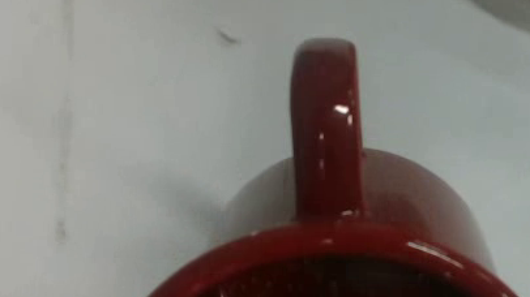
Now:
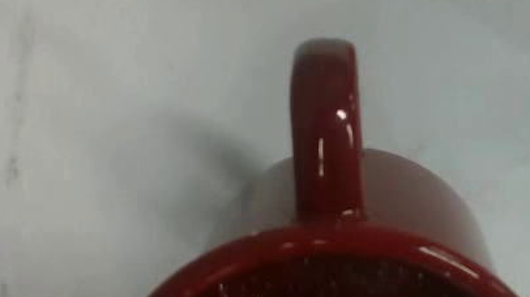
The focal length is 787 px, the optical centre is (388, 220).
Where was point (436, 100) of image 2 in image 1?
[432, 132]
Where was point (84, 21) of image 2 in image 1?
[116, 95]
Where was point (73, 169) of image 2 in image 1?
[115, 226]
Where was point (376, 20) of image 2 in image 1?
[372, 67]
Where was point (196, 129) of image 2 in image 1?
[221, 179]
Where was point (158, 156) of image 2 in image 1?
[190, 206]
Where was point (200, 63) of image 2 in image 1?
[220, 120]
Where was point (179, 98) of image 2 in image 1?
[204, 153]
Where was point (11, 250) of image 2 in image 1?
out of view
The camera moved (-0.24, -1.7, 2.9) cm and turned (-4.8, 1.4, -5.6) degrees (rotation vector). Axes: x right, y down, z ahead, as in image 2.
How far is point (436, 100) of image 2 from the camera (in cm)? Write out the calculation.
Match in image 1: (432, 132)
Lens distortion: small
Without the rotation = (432, 132) rotated by (4.8, -1.4, 5.6) degrees = (425, 69)
Disparity in y = 69 - 100 = -31 px
Pixels from centre = 69 - 220 = -151 px
Depth = (focal length * move down - pixels from centre * move ahead) / disparity = (787 * (-1.7) - (-151) * 2.9) / (-31) = (-1337.9 - (-437.9)) / (-31) = -900 / (-31) = 29.0 cm
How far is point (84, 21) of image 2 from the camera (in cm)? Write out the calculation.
Match in image 1: (116, 95)
Lens distortion: small
Without the rotation = (116, 95) rotated by (4.8, -1.4, 5.6) degrees = (106, -3)
Disparity in y = -3 - 21 = -24 px
Pixels from centre = -3 - 220 = -223 px
Depth = (focal length * move down - pixels from centre * move ahead) / disparity = (787 * (-1.7) - (-223) * 2.9) / (-24) = (-1337.9 - (-646.7)) / (-24) = -691.2 / (-24) = 28.8 cm
